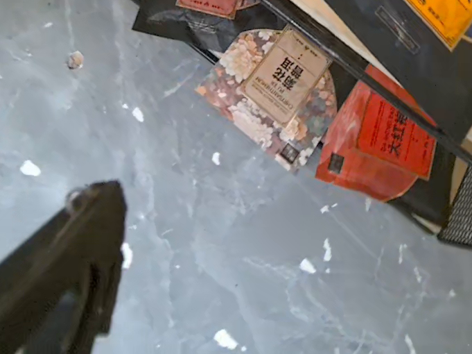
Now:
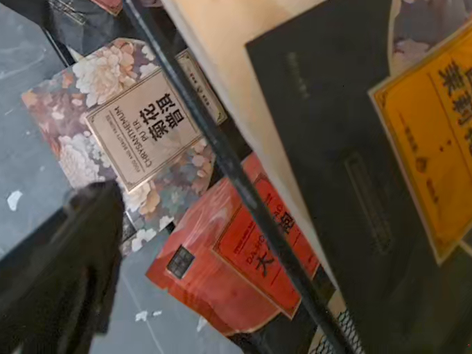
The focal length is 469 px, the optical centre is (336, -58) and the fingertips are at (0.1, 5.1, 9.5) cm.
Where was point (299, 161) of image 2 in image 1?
[348, 20]
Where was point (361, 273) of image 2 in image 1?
[409, 64]
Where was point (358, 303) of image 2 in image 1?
[408, 82]
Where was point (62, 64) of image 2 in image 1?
[211, 63]
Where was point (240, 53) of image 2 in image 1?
out of view
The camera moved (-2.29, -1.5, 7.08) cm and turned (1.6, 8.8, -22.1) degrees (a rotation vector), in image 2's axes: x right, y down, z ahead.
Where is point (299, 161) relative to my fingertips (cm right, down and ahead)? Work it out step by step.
Match in image 1: (348, 20)
Lens distortion: small
Without the rotation = (348, 20) rotated by (-1.6, -8.8, 22.1) degrees = (244, 19)
Shift in y = 19 − 161 = -142 px
Pixels from centre = 19 − (-58) = 77 px
Depth = (focal length × move down − pixels from centre × move ahead) ÷ shift = (469 × (-1.5) − 77 × 7.08) ÷ (-142) = (-703.5 − 545.16) ÷ (-142) = -1248.66 ÷ (-142) = 8.8 cm
Right of the camera ≈ -0.7 cm
Down from the camera ≈ 3.8 cm
From the fingertips = (right, down, depth) − fingertips = (-0.7, 3.8, 8.8) − (0.1, 5.1, 9.5) = (-0.8, -1.3, -0.7) cm
Between the fingers? maybe
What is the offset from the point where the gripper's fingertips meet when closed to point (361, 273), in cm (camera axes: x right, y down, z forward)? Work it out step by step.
Match in image 1: (409, 64)
Lens distortion: small
Without the rotation = (409, 64) rotated by (-1.6, -8.8, 22.1) degrees = (285, 82)
Shift in y = 82 − 273 = -191 px
Pixels from centre = 82 − (-58) = 140 px
Depth = (focal length × move down − pixels from centre × move ahead) ÷ shift = (469 × (-1.5) − 140 × 7.08) ÷ (-191) = (-703.5 − 991.2) ÷ (-191) = -1694.7 ÷ (-191) = 8.9 cm
Right of the camera ≈ 0.5 cm
Down from the camera ≈ 5.9 cm
From the fingertips = (right, down, depth) − fingertips = (0.5, 5.9, 8.9) − (0.1, 5.1, 9.5) = (0.4, 0.8, -0.6) cm
Between the fingers? yes
